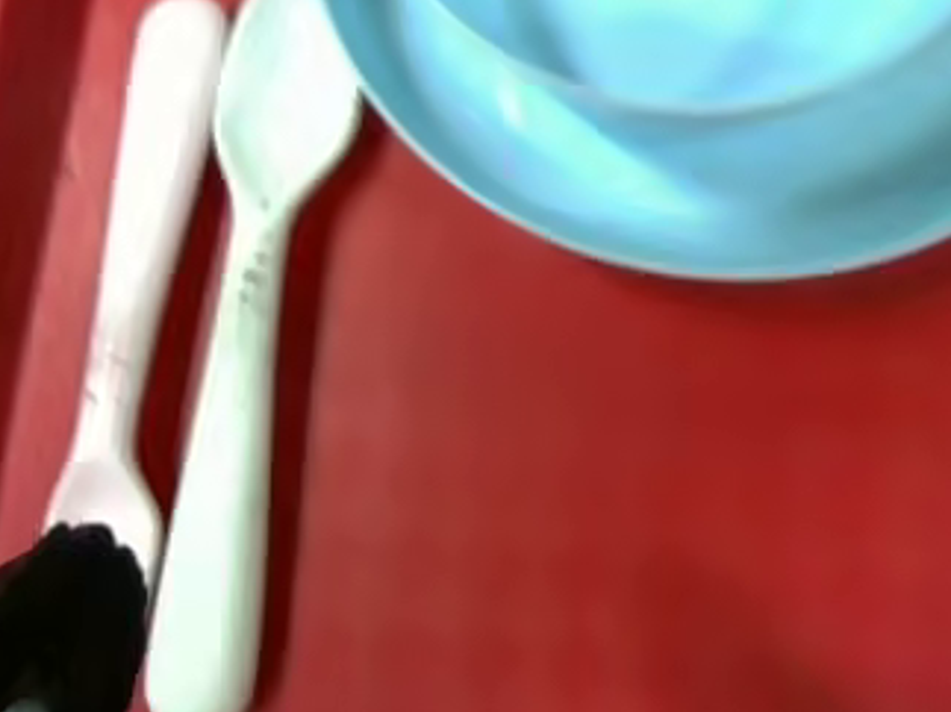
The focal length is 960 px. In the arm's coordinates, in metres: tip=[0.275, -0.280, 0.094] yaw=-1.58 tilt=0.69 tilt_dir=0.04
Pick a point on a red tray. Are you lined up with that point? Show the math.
Red tray: at (678, 507)
Where the gripper would land, going straight down: (612, 525)
Error right in the picture ≈ 0.014 m
Error up in the picture ≈ 0.003 m
Picture right, in the arm's axes = (cos(yaw), sin(yaw)) = (cos(-1.58), sin(-1.58)) = (-0.009, -1.000)
Picture up, in the arm's axes = (-sin(yaw), cos(yaw)) = (1.000, -0.009)
Move = error right × picture right + error up × picture up = 0.014 × (-0.009, -1.000) + 0.003 × (1.000, -0.009) = (0.003, -0.014) m
Goal = tip + move = (0.275, -0.280) + (0.003, -0.014) = (0.278, -0.294) m
Length of the move = √(0.003² + (-0.014)²) = 0.014 m
Lined up (within 0.02 m)? 0.014 < 0.02, so yes
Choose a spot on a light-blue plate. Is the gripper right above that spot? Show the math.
Light-blue plate: at (569, 183)
Where the gripper would land, going straight down: (612, 525)
Error right in the picture ≈ -0.009 m
Error up in the picture ≈ 0.069 m
Picture right, in the arm's axes = (cos(yaw), sin(yaw)) = (cos(-1.58), sin(-1.58)) = (-0.009, -1.000)
Picture up, in the arm's axes = (-sin(yaw), cos(yaw)) = (1.000, -0.009)
Move = error right × picture right + error up × picture up = -0.009 × (-0.009, -1.000) + 0.069 × (1.000, -0.009) = (0.069, 0.008) m
Goal = tip + move = (0.275, -0.280) + (0.069, 0.008) = (0.344, -0.272) m
Length of the move = √(0.069² + 0.008²) = 0.069 m
Lined up (within 0.02 m)? 0.069 ≥ 0.02, so no
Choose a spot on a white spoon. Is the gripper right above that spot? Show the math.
White spoon: at (287, 92)
Where the gripper would land, going straight down: (612, 525)
Error right in the picture ≈ -0.071 m
Error up in the picture ≈ 0.090 m
Picture right, in the arm's axes = (cos(yaw), sin(yaw)) = (cos(-1.58), sin(-1.58)) = (-0.009, -1.000)
Picture up, in the arm's axes = (-sin(yaw), cos(yaw)) = (1.000, -0.009)
Move = error right × picture right + error up × picture up = -0.071 × (-0.009, -1.000) + 0.090 × (1.000, -0.009) = (0.091, 0.070) m
Goal = tip + move = (0.275, -0.280) + (0.091, 0.070) = (0.366, -0.210) m
Length of the move = √(0.091² + 0.070²) = 0.115 m
Lined up (within 0.02 m)? 0.115 ≥ 0.02, so no
